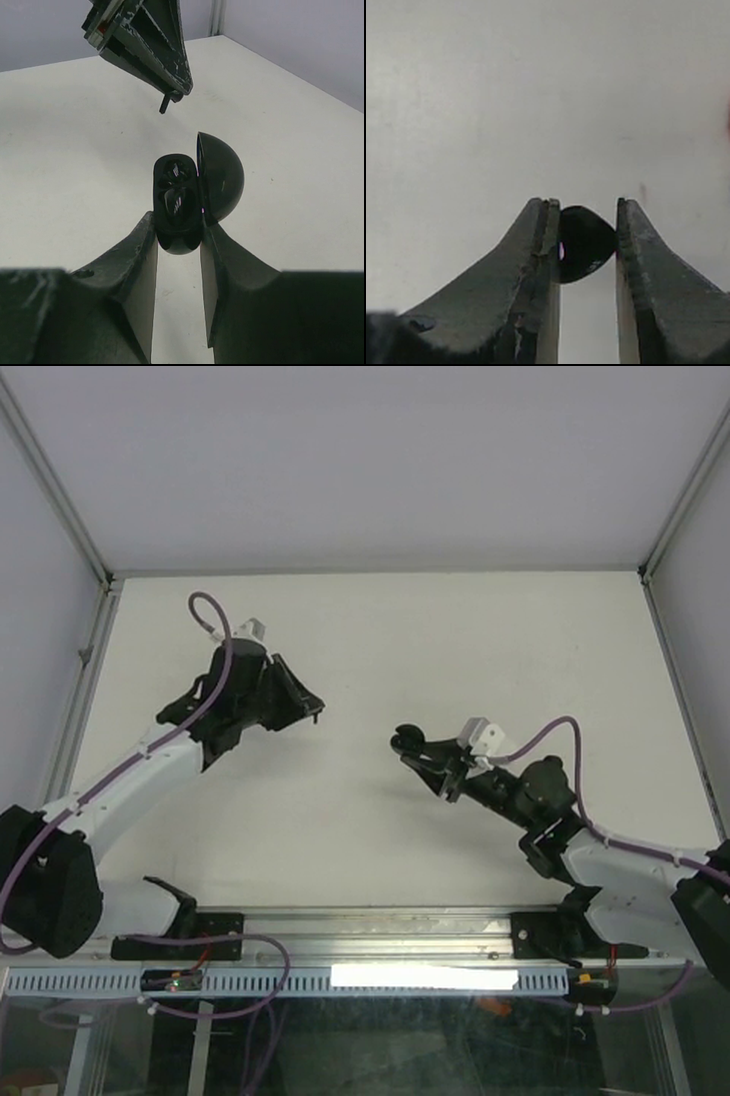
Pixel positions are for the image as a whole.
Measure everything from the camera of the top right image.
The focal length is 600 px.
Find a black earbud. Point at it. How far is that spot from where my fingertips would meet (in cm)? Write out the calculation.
Where the fingertips would meet: pixel (589, 210), depth ~ 14.9 cm
Black earbud: pixel (586, 242), depth ~ 14.2 cm
Forward = object depth - fingertip depth = 14.2 - 14.9 = -0.7 cm
Right of the fingertips ~ -0.1 cm
Down from the fingertips ~ 0.7 cm
Total distance = sqrt(forward**2 + right**2 + down**2) = sqrt((-0.7)**2 + (-0.1)**2 + 0.7**2) = 1.0 cm
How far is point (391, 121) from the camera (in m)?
0.260
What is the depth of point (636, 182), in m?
0.361
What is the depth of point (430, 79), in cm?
26.9
